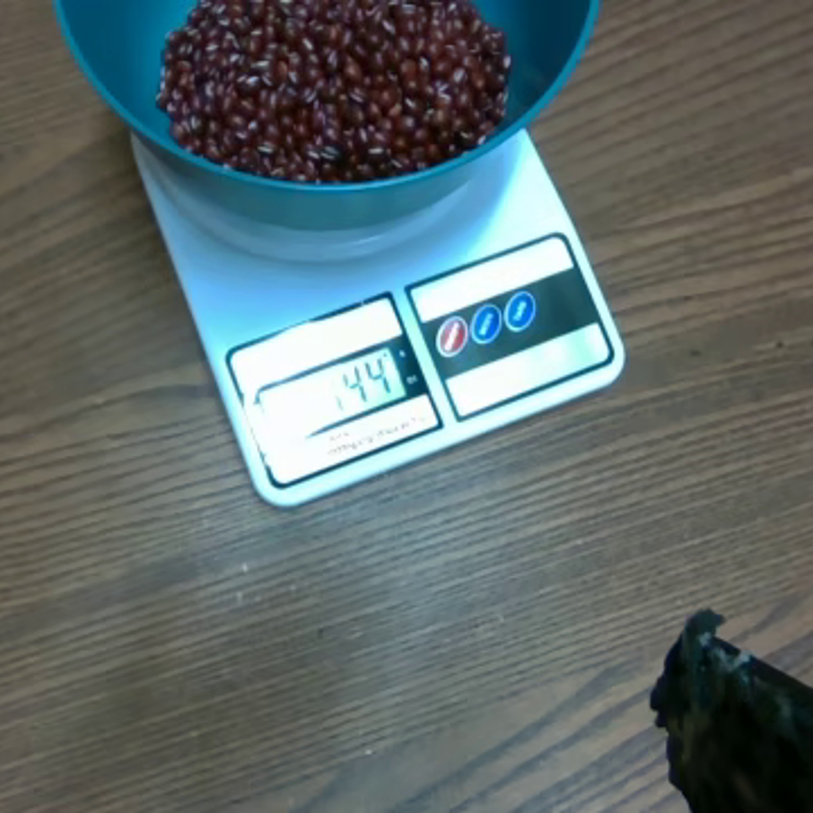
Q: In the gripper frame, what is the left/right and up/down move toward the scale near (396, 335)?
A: The gripper should go 2.7 centimeters right and 2.6 centimeters down.
